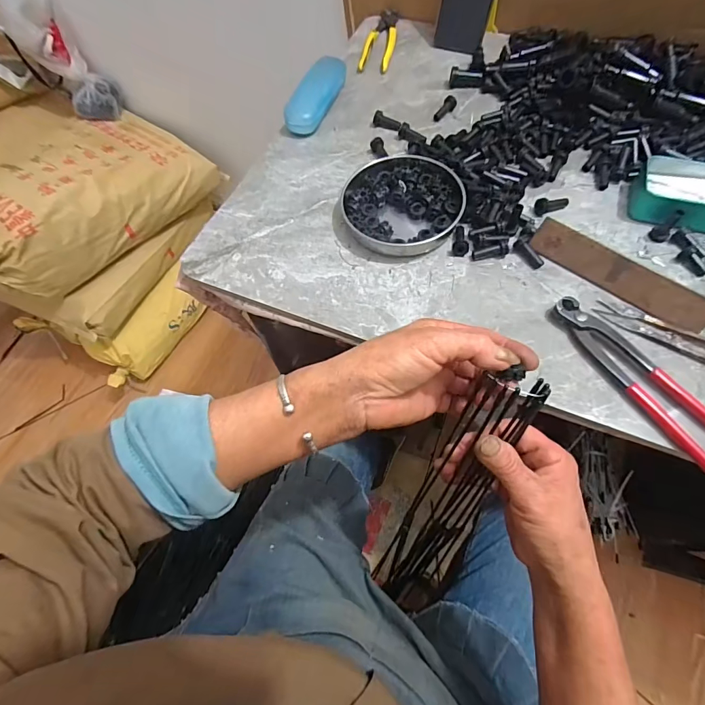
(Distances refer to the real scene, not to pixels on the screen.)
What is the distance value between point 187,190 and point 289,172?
0.734 metres

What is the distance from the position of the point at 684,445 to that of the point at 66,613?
1.472ft

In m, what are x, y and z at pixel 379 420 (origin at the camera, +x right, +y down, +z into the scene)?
(0.018, 0.045, 0.265)

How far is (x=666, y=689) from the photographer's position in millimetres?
895

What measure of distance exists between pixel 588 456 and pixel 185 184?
1330 millimetres

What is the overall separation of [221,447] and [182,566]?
0.901 metres

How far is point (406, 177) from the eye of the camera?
19.13 inches

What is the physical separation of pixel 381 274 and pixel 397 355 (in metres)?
0.217

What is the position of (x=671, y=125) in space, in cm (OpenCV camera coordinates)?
(40.9, -29.0, 50.8)

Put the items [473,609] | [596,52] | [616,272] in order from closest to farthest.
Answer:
[616,272] < [473,609] < [596,52]

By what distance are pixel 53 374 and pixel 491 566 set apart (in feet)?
4.765

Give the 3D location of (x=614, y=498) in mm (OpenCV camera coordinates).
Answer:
(627, 350, 948)

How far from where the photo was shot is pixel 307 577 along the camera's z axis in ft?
1.567

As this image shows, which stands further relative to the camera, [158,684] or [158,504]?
[158,504]

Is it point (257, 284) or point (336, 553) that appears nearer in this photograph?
point (257, 284)

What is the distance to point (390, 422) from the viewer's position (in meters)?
0.270

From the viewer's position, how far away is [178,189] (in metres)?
1.109

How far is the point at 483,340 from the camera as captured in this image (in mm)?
256

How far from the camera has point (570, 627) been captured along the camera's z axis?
27.1 centimetres

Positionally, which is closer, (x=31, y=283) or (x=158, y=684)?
(x=158, y=684)

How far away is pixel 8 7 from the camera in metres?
0.951

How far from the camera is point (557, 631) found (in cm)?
27.9

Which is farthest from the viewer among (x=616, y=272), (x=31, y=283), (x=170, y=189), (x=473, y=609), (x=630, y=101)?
(x=170, y=189)
